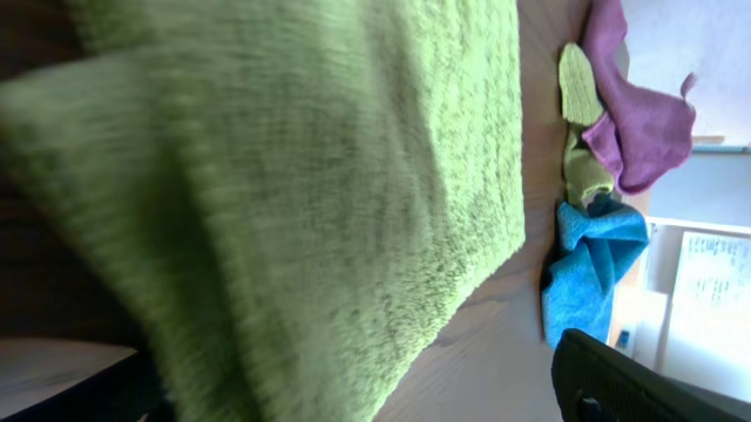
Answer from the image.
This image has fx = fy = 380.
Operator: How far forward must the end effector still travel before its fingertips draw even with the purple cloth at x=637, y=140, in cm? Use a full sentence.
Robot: The along-axis distance from the fingertips to the purple cloth at x=637, y=140 works out to 27.8 centimetres.
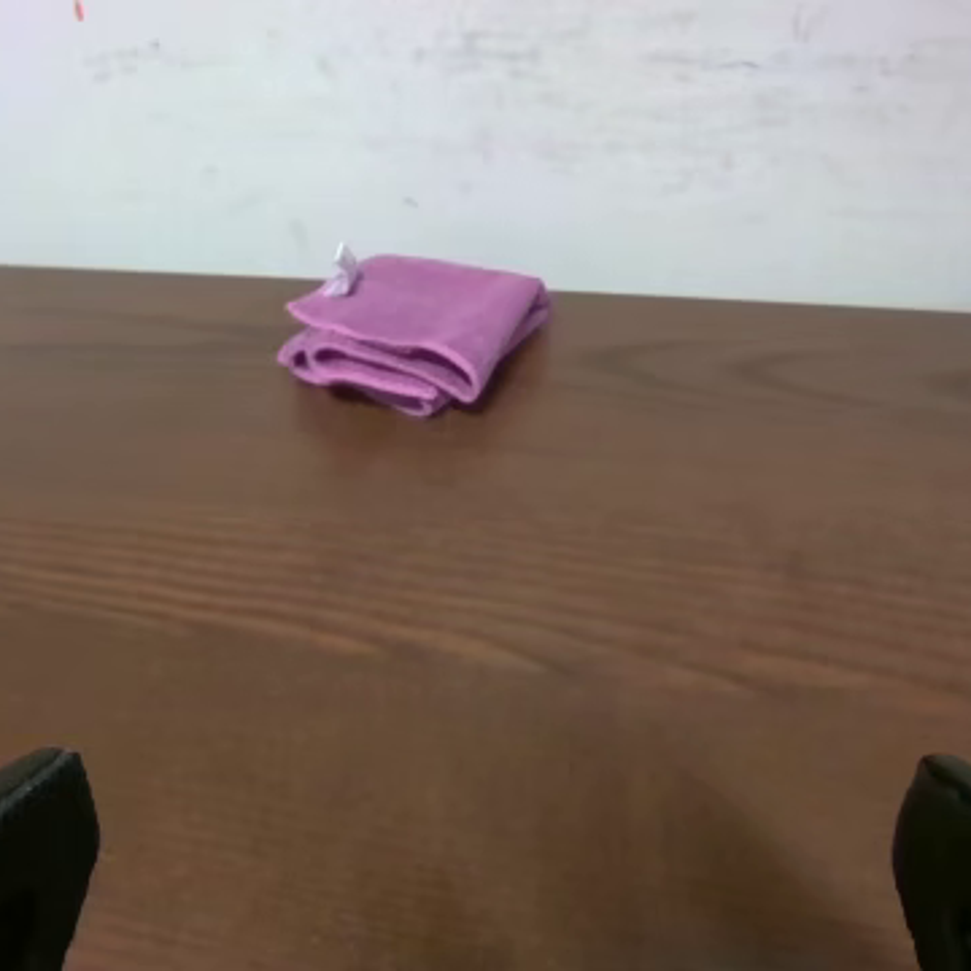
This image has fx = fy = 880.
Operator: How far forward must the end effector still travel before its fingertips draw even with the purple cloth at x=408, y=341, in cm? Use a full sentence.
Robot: The along-axis distance from the fingertips to the purple cloth at x=408, y=341 works out to 36.9 centimetres.
